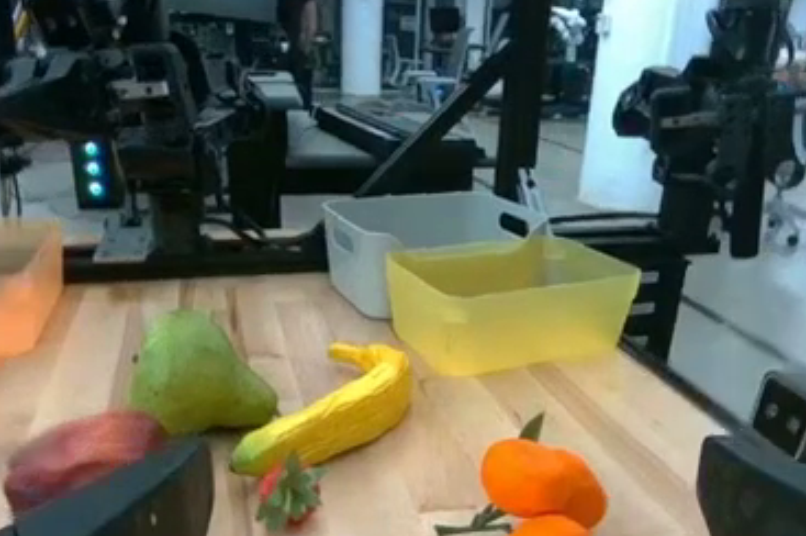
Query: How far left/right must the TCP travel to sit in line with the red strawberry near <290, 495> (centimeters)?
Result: 6.4 cm to the left.
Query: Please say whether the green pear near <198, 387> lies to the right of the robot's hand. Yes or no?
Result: No.
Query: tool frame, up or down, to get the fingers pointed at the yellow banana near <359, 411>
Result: Down.
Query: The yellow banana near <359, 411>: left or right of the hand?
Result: Left.
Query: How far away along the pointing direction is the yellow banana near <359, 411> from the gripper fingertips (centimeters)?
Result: Roughly 29.8 cm.
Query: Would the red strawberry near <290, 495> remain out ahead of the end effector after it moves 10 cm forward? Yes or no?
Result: Yes.
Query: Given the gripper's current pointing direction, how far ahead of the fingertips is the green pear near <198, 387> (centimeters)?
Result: Roughly 29.2 cm.
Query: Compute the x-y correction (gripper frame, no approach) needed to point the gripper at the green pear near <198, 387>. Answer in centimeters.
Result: 13.0 cm to the left and 11.7 cm down.
